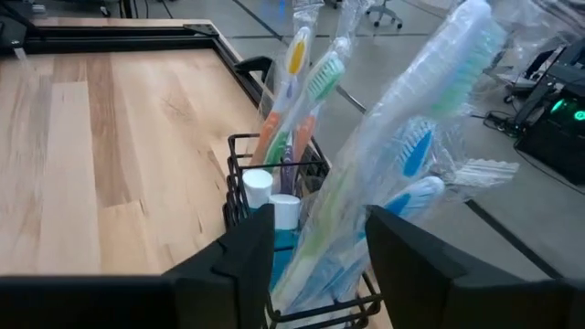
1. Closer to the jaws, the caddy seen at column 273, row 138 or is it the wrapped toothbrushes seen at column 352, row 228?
The wrapped toothbrushes
